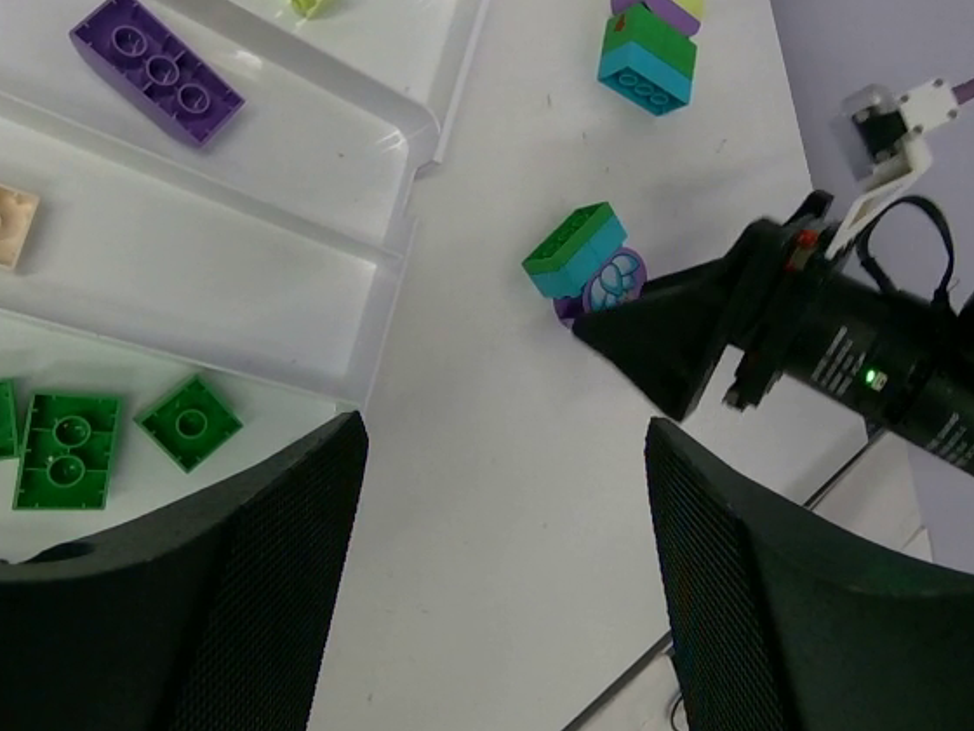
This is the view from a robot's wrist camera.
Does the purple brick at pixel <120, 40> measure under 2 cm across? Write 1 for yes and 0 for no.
0
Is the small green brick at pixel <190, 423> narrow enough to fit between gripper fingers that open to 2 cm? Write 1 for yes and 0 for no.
0
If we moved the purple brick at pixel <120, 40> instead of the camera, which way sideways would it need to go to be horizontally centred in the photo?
Right
